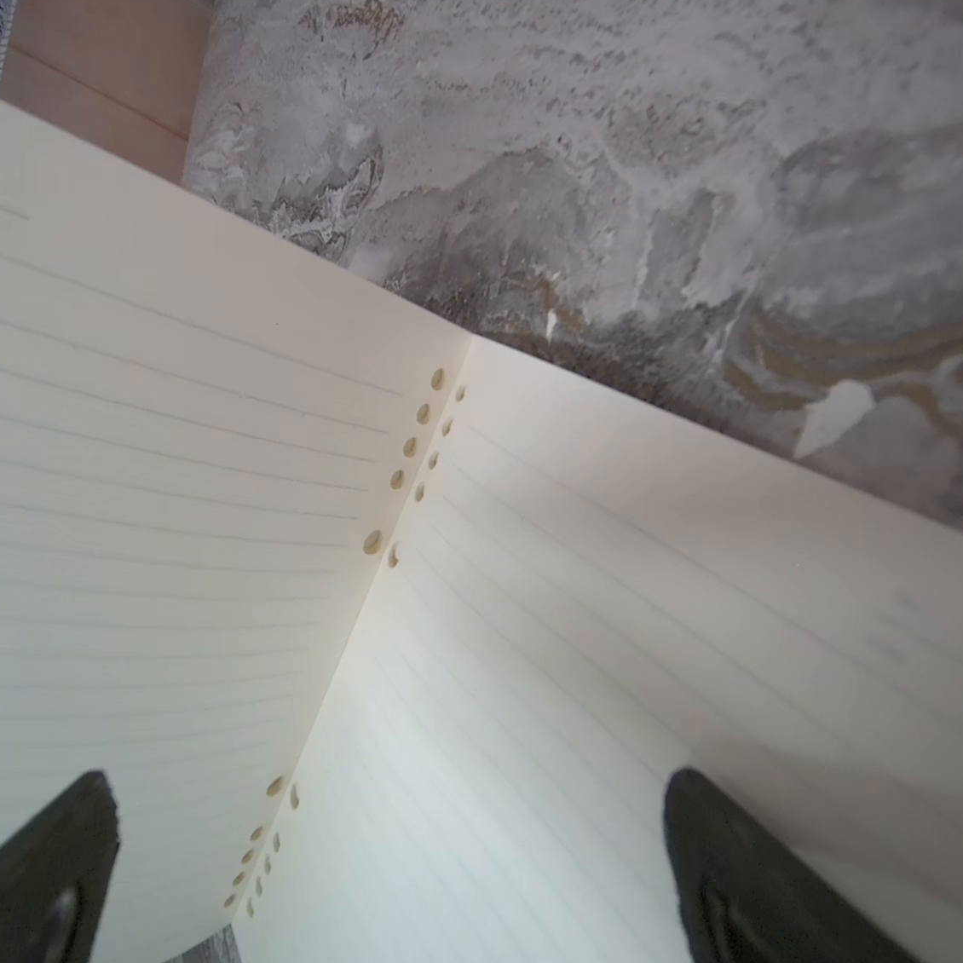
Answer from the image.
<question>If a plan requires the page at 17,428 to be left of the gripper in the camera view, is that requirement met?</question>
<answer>Yes.</answer>
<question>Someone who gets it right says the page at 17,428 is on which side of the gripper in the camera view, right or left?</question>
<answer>Left.</answer>
